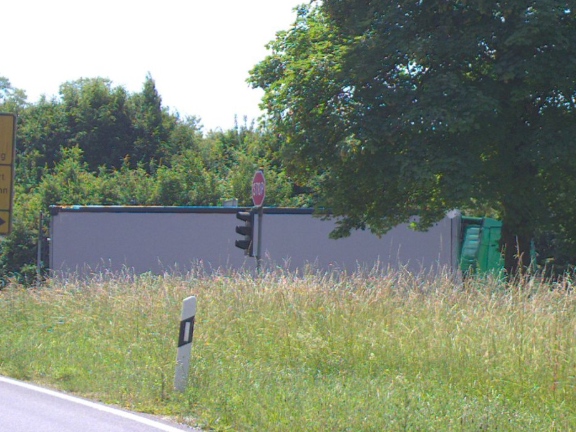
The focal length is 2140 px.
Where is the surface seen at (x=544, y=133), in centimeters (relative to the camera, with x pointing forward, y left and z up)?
(3846, -461, 147)

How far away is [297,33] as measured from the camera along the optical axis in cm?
4152

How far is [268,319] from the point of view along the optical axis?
27.4 metres

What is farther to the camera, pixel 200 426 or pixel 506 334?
pixel 506 334

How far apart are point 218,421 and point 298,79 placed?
22.1 meters

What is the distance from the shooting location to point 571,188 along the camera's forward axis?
40.6m

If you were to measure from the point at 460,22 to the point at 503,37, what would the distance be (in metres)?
1.02

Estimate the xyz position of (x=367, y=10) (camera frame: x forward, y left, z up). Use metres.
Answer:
(41.09, -1.54, 3.92)

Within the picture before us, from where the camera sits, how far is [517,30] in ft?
124

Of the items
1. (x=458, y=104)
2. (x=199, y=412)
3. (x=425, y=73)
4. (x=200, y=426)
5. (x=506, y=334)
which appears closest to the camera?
(x=200, y=426)

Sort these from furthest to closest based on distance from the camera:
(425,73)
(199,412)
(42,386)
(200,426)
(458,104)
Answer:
1. (425,73)
2. (458,104)
3. (42,386)
4. (199,412)
5. (200,426)

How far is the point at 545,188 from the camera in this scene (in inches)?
1508

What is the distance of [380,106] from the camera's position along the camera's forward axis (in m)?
37.9

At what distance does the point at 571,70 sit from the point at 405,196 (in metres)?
7.64

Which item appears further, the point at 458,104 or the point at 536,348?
the point at 458,104

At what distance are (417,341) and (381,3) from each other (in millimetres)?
20021

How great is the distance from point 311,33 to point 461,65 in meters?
4.27

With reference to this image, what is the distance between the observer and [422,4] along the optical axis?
3903cm

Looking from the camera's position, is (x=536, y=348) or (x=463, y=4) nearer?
(x=536, y=348)

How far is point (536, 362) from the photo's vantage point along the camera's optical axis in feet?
65.4

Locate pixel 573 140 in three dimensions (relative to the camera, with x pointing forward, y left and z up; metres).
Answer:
(37.47, -5.00, 1.32)

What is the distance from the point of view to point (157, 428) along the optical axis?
17211 millimetres

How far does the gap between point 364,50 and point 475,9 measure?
2125 millimetres
